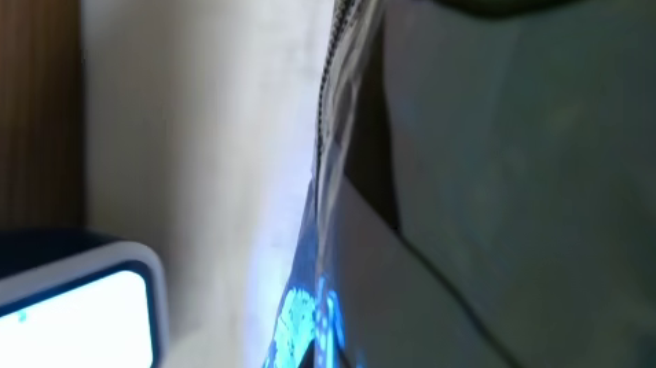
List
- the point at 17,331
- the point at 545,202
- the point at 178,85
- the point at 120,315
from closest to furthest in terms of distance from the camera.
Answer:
the point at 545,202 → the point at 17,331 → the point at 120,315 → the point at 178,85

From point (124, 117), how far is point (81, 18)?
2.49 inches

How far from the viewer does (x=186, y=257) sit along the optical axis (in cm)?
27.9

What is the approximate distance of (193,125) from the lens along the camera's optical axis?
265 mm

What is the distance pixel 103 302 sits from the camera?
8.00 inches

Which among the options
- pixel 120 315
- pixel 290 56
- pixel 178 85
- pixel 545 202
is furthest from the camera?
pixel 178 85

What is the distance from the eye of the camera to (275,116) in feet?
0.821

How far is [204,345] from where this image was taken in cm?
28.4

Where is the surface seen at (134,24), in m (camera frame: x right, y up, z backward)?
(-0.113, 0.093, -0.267)

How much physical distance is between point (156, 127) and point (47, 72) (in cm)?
6.4

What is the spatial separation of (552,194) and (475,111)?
0.016 metres

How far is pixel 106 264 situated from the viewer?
0.201 meters

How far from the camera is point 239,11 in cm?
24.8

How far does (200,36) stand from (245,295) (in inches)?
6.04

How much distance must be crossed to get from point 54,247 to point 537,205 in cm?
22.2

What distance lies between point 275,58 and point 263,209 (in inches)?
3.32

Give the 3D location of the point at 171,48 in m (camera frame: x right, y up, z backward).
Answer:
(-0.090, 0.078, -0.263)

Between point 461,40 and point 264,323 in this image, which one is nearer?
point 461,40

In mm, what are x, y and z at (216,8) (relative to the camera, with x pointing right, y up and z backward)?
(-61, 96, -252)

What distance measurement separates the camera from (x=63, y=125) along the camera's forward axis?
27.2cm

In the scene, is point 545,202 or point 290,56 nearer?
point 545,202

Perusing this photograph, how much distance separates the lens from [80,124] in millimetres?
283

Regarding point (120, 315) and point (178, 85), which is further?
point (178, 85)
